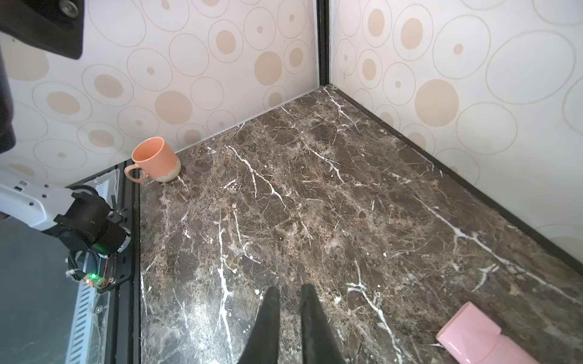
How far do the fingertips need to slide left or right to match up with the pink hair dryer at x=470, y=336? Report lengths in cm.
24.2 cm to the right.

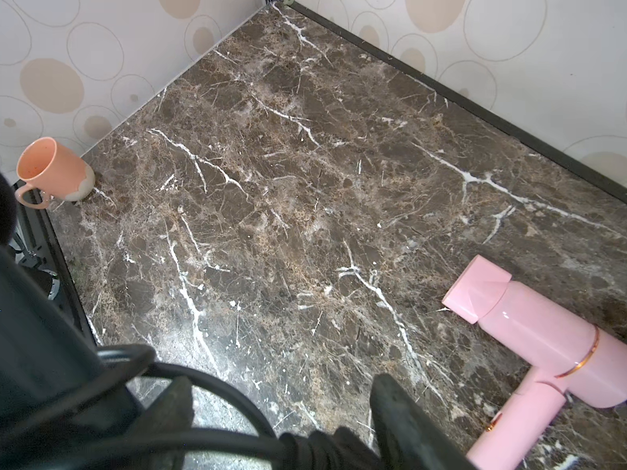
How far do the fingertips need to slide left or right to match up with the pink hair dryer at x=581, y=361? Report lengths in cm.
29.1 cm to the right.

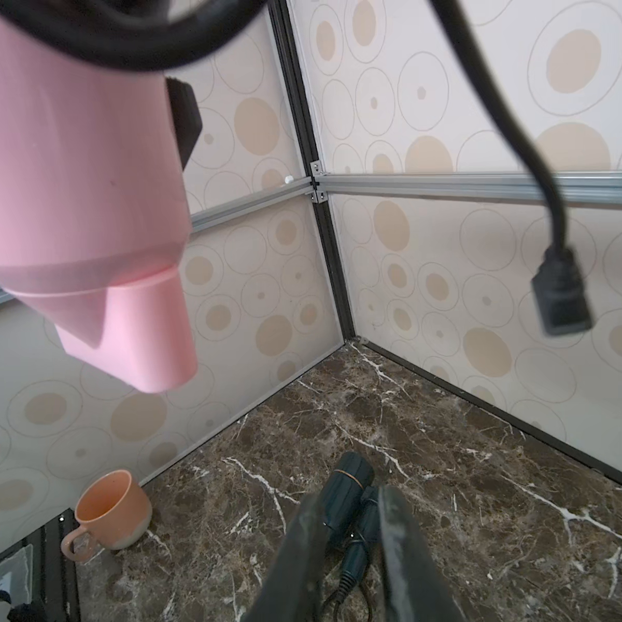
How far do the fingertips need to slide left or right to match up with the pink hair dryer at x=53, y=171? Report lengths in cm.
7.6 cm to the left.

